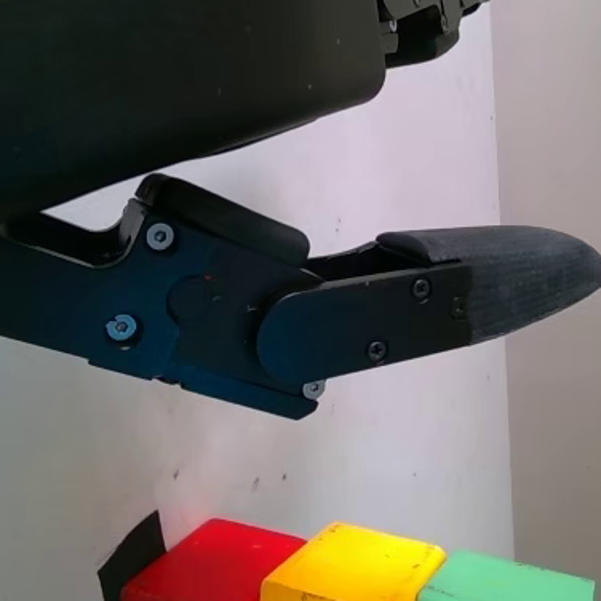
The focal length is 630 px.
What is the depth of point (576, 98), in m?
0.539
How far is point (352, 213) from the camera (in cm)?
33.0
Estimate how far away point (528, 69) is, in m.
0.547
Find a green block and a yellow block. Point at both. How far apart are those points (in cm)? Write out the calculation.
Green block: at (477, 589), depth ~ 18.4 cm
Yellow block: at (352, 574), depth ~ 19.1 cm
Difference across the image ~ 3.7 cm
Depth difference = 19.1 - 18.4 = 0.7 cm
Straight-line distance = sqrt(difference across the image**2 + depth difference**2) = sqrt(3.7**2 + 0.7**2) = 3.8 cm
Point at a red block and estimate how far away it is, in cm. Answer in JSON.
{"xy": [210, 577], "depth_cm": 20.0}
